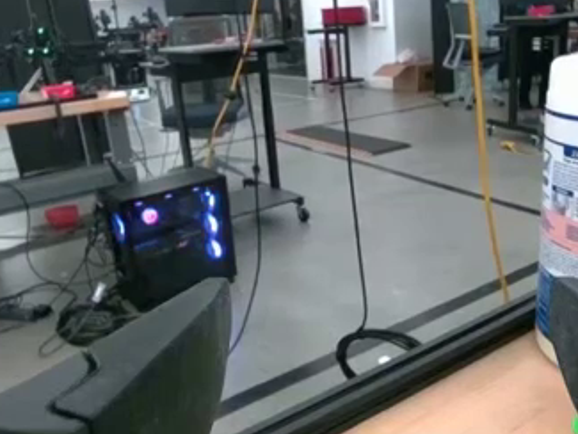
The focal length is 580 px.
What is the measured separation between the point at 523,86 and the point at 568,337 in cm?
398.3

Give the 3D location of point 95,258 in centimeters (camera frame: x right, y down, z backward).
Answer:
(-80.4, 17.3, -248.1)

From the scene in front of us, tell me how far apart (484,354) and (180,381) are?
1.214ft

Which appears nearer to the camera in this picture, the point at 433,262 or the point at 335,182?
the point at 433,262

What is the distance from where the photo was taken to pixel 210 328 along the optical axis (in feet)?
0.311

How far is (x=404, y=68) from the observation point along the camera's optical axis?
5.215m

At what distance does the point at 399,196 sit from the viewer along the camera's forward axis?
2.784m

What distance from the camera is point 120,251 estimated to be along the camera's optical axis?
1950 millimetres

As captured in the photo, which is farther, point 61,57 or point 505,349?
point 61,57

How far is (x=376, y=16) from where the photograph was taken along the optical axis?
519.8cm

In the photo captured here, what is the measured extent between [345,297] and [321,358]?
1.119 ft

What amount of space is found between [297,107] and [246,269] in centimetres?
283.2

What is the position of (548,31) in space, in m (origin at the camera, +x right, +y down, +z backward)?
(1.645, -1.176, -3.476)

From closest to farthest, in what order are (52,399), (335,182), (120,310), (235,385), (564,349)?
1. (52,399)
2. (564,349)
3. (235,385)
4. (120,310)
5. (335,182)

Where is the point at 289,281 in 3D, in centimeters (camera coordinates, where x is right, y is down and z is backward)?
(0.5, 23.5, -211.2)

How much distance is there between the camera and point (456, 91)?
15.926 feet

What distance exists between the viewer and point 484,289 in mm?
1881

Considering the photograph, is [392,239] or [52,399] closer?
[52,399]

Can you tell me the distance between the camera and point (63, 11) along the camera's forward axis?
7.396 feet

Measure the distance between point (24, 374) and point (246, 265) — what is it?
852 mm

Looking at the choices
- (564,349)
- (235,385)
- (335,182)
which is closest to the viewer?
(564,349)

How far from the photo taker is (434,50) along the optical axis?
16.654 ft

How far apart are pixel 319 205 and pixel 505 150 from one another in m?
1.284
